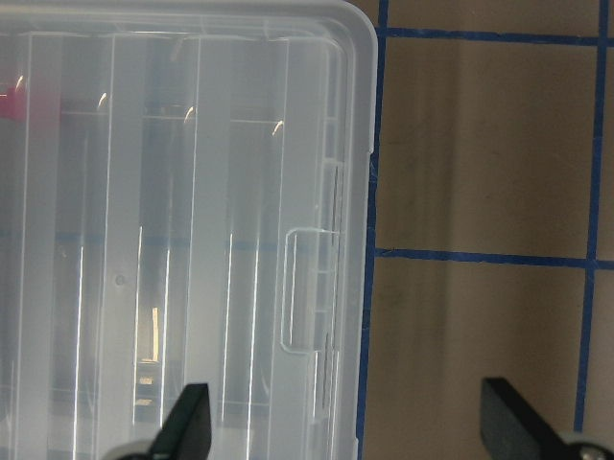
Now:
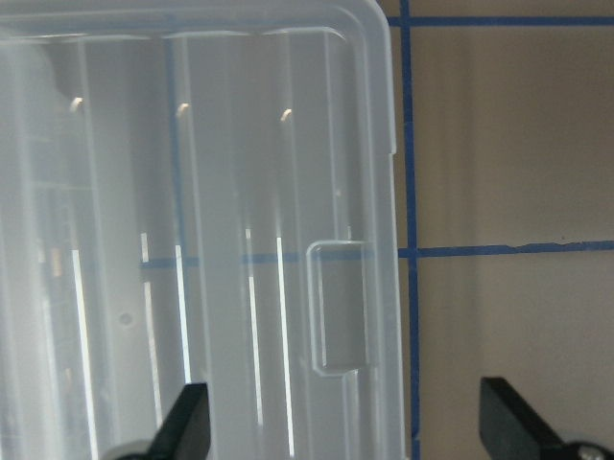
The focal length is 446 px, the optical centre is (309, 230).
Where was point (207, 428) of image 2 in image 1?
on the gripper
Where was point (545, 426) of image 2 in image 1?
on the gripper
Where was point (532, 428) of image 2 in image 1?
on the gripper
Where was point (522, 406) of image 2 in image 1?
on the gripper
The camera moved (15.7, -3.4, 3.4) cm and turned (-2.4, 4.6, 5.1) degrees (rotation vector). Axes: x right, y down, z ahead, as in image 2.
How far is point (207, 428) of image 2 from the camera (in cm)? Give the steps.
In image 1: it moves with the camera, so can't triangulate
Depth ≈ 14.4 cm
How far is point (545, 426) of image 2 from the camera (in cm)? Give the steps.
In image 1: it moves with the camera, so can't triangulate
Depth ≈ 11.3 cm
